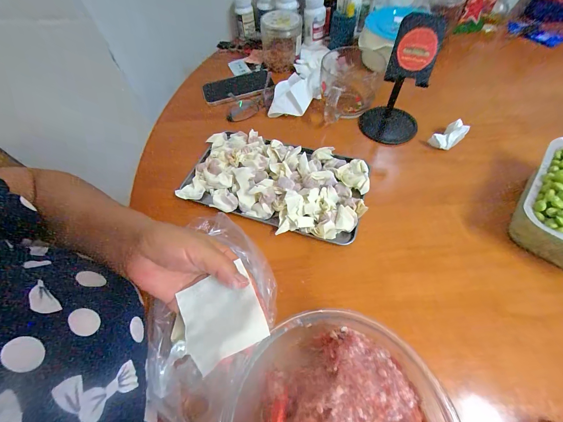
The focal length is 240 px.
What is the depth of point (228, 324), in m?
0.211
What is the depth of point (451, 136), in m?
0.369
